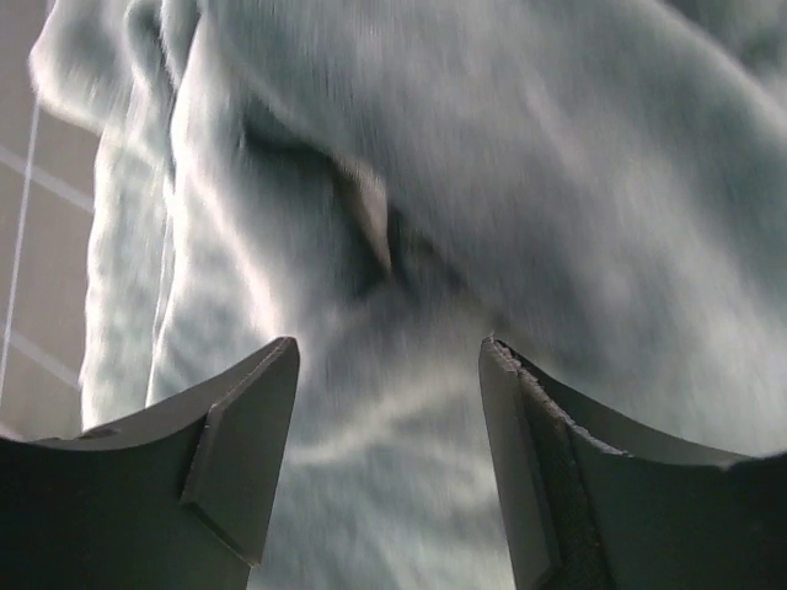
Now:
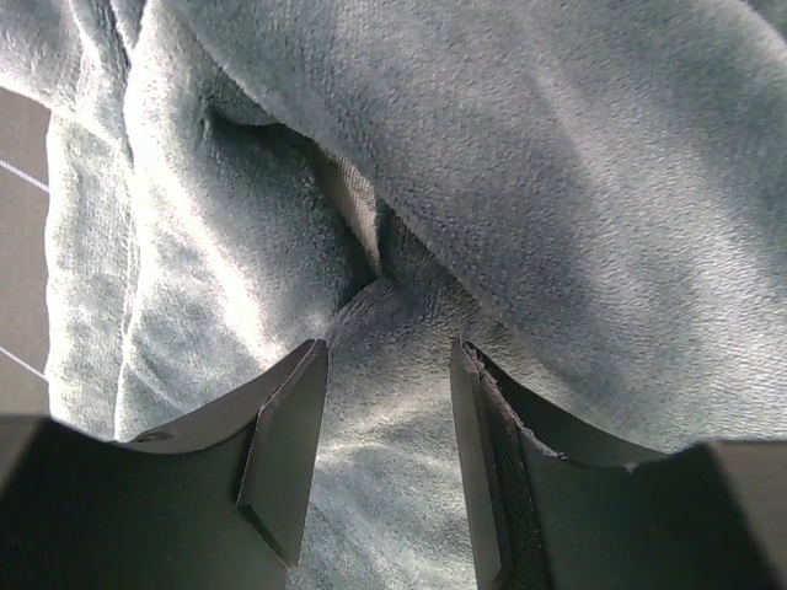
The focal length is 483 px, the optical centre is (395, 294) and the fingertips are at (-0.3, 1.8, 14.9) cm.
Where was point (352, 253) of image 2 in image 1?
[366, 259]
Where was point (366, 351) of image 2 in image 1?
[376, 344]
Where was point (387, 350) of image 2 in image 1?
[396, 345]
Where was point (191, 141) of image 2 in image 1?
[226, 158]
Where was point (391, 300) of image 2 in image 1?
[400, 299]
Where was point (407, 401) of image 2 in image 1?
[415, 390]
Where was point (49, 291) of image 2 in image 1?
[88, 300]
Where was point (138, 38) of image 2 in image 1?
[184, 70]
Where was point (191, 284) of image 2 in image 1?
[219, 289]
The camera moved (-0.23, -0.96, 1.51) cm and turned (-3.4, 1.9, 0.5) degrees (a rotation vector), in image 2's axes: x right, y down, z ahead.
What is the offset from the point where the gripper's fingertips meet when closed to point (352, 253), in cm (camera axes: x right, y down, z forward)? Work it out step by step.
In image 1: (366, 259)
Lens distortion: small
Corrected for the turn = (366, 259) rotated by (3.4, -1.9, -0.5) degrees = (349, 230)
Parallax in y = 230 - 253 = -23 px
Pixels from centre = 230 - 294 = -64 px
Depth = (focal length * move down - pixels from centre * move ahead) / parallax = (483 * (-0.96) - (-64) * 1.51) / (-23) = (-463.68 - (-96.64)) / (-23) = -367.04 / (-23) = 16.0 cm
Right of the camera = (x - centre x) * depth / focal length = (352 - 395) * 16.0 / 483 = -1.4 cm
Down from the camera = (y - centre y) * depth / focal length = (253 - 294) * 16.0 / 483 = -1.4 cm
Offset = (right, down, depth) - fingertips = (-1.4, -1.4, 16.0) - (-0.3, 1.8, 14.9) = (-1.1, -3.2, 1.1) cm
If I closed now, would that point be between the fingertips? no
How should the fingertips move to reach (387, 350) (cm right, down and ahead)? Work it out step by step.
In image 1: (396, 345)
Lens distortion: small
Corrected for the turn = (396, 345) rotated by (3.4, -1.9, -0.5) degrees = (380, 316)
Parallax in y = 316 - 350 = -34 px
Pixels from centre = 316 - 294 = 22 px
Depth = (focal length * move down - pixels from centre * move ahead) / parallax = (483 * (-0.96) - 22 * 1.51) / (-34) = (-463.68 - 33.22) / (-34) = -496.9 / (-34) = 14.6 cm
Right of the camera = (x - centre x) * depth / focal length = (387 - 395) * 14.6 / 483 = -0.2 cm
Down from the camera = (y - centre y) * depth / focal length = (350 - 294) * 14.6 / 483 = 1.7 cm
Offset = (right, down, depth) - fingertips = (-0.2, 1.7, 14.6) - (-0.3, 1.8, 14.9) = (0.1, -0.1, -0.3) cm
If I closed now, would that point be between the fingertips? yes
